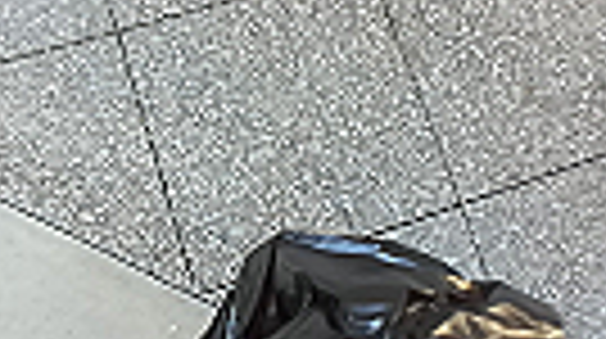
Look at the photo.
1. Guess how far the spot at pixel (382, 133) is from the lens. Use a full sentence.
Along the camera's viewing axis, the spot at pixel (382, 133) is 884 mm out.
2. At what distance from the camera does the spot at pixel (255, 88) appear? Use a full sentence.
The distance between the camera and the spot at pixel (255, 88) comes out to 876 mm.
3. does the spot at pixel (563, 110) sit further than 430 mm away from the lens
yes
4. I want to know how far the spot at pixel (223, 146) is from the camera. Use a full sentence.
From the viewpoint of this photo, the spot at pixel (223, 146) is 852 mm away.
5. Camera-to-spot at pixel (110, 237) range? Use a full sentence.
Along the camera's viewing axis, the spot at pixel (110, 237) is 808 mm out.
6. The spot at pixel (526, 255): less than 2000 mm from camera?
yes
